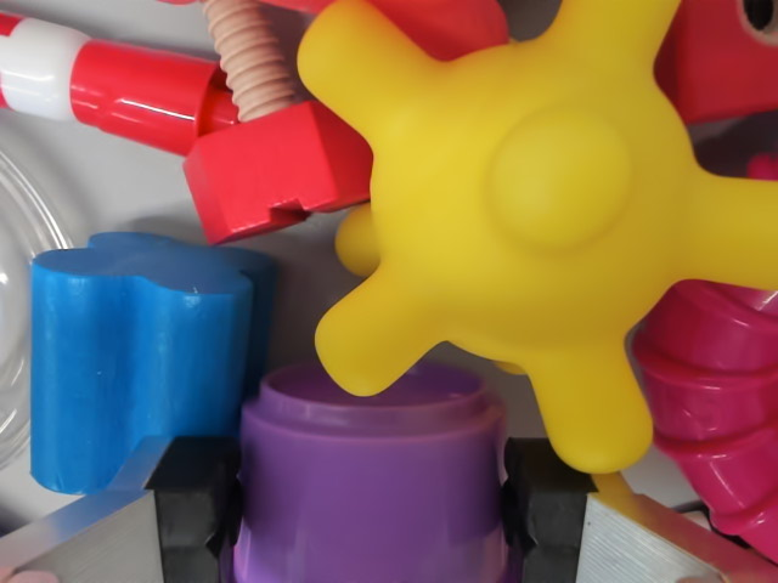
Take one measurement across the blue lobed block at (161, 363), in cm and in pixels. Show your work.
Real span ≈ 4.2 cm
Opposite edges: (32, 363), (263, 363)
Span in pixels = 263 - 32 = 231 px
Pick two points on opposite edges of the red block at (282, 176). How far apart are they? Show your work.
Real span ≈ 1.9 cm
Opposite edges: (263, 116), (297, 222)
Span in pixels = √((297 - 263)² + (222 - 116)²) = 111 px
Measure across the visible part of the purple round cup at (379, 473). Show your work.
Real span ≈ 4.6 cm
Opposite edges: (241, 473), (499, 473)
Span in pixels = 499 - 241 = 258 px
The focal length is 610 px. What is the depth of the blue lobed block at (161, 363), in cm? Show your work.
Distance = focal length × real span / span in pixels = 610 × 4.2 / 231 = 11.1 cm
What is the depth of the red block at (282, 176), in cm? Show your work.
Distance = focal length × real span / span in pixels = 610 × 1.9 / 111 = 10.4 cm
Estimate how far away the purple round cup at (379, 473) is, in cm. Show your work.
Distance = focal length × real span / span in pixels = 610 × 4.6 / 258 = 10.9 cm
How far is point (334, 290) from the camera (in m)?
0.13
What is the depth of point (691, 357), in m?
0.11
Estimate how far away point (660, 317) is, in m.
0.12
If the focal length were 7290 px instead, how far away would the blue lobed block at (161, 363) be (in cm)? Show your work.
Distance = focal length × real span / span in pixels = 7290 × 4.2 / 231 = 132.5 cm
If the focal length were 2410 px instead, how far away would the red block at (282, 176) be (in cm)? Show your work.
Distance = focal length × real span / span in pixels = 2410 × 1.9 / 111 = 41.3 cm
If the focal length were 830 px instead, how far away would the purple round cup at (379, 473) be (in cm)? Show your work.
Distance = focal length × real span / span in pixels = 830 × 4.6 / 258 = 14.8 cm
